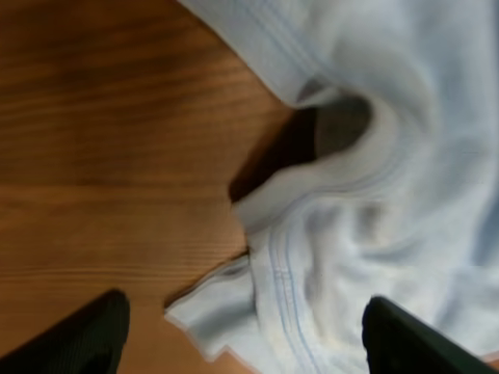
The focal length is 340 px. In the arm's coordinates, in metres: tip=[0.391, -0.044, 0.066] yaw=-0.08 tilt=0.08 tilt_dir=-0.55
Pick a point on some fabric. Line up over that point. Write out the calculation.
Fabric: pixel (426, 219)
Spot straight below the gripper: (236, 187)
Offset right in the image ≈ 0.100 m
Offset up in the image ≈ -0.022 m
Image right, in the arm's axes = (cos(yaw), sin(yaw)) = (cos(-0.08), sin(-0.08)) = (0.997, -0.080)
Image up, in the arm's axes = (-sin(yaw), cos(yaw)) = (0.080, 0.997)
Move = offset right × image right + offset up × image up = 0.100 × (0.997, -0.080) + (-0.022) × (0.080, 0.997) = (0.098, -0.030) m
New position = tip + move = (0.391, -0.044) + (0.098, -0.030) = (0.489, -0.074) m
Distance to move = √(0.098² + (-0.030)²) = 0.102 m
Already lined up (within 0.02 m)? 0.102 ≥ 0.02, so no
